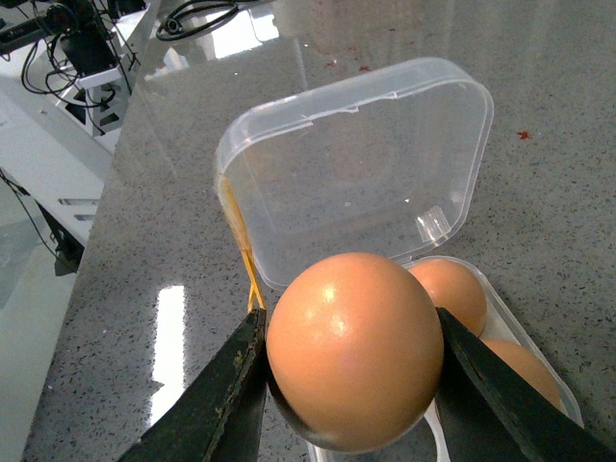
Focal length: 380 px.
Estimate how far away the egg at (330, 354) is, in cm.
8.3
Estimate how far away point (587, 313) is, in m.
0.20
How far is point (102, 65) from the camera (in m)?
0.92
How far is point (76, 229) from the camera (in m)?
1.37
